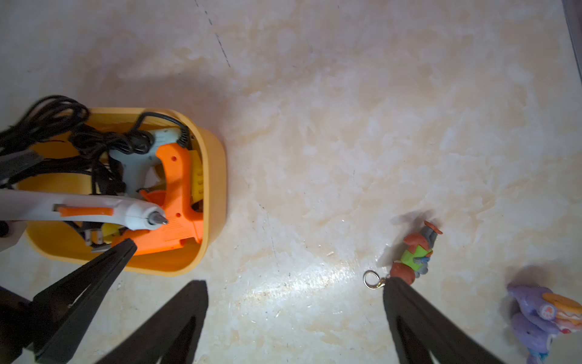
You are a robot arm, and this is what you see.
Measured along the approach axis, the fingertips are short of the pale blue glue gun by 0.174 m.
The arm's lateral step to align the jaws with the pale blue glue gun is 0.199 m to the left.
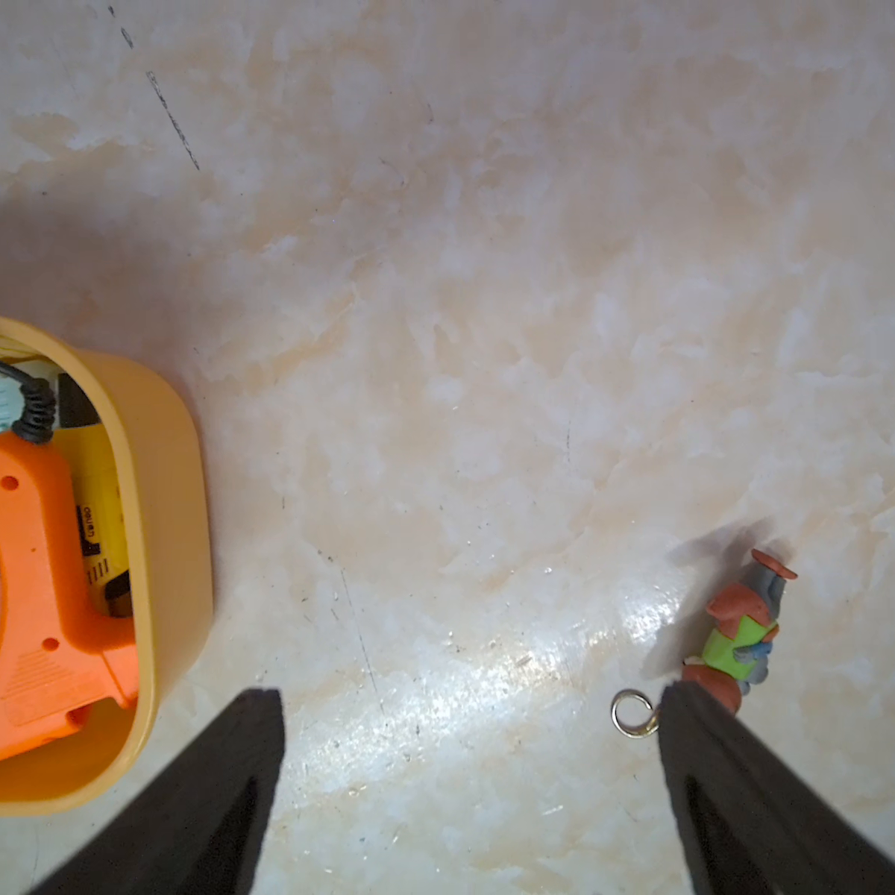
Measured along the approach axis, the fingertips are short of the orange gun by 0.067 m.
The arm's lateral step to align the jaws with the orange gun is 0.149 m to the left.
